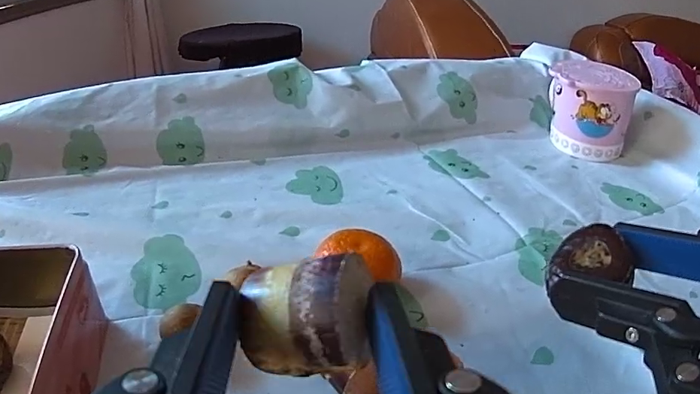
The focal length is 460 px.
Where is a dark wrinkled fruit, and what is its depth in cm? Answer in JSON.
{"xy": [597, 253], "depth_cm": 14.8}
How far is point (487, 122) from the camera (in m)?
0.454
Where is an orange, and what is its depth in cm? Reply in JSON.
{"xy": [383, 262], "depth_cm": 22.7}
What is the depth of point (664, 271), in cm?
14.1
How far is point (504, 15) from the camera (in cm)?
230.4
